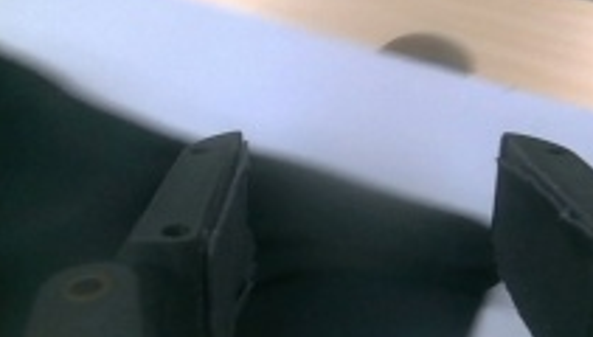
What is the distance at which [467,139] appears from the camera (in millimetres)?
254

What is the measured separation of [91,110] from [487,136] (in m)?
0.17

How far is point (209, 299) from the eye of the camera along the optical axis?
76 mm

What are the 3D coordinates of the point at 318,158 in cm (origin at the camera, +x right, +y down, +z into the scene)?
(1.0, -0.4, 25.5)

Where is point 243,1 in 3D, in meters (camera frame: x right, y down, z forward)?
(-0.031, -0.099, 0.356)

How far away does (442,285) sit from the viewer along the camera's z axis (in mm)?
215

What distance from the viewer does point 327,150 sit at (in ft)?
0.84

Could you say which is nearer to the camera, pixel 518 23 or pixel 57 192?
pixel 57 192

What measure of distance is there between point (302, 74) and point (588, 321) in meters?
0.22

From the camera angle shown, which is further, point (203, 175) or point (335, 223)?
point (335, 223)

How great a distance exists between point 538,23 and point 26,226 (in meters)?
0.27

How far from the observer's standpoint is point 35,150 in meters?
0.26

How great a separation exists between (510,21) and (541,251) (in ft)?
0.88

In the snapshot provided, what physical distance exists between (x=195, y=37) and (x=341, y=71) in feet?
0.26

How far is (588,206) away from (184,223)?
53 millimetres

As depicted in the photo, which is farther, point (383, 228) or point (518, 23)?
point (518, 23)

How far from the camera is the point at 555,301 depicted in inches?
3.29

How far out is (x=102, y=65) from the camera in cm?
30.4

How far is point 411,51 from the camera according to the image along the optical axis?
0.32m

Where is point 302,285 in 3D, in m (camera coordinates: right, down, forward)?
(0.002, 0.042, 0.221)

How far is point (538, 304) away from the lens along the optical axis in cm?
8.9

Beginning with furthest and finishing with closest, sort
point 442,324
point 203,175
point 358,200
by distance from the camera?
point 358,200 > point 442,324 > point 203,175

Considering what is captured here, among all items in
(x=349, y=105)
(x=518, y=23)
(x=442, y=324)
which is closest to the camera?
(x=442, y=324)
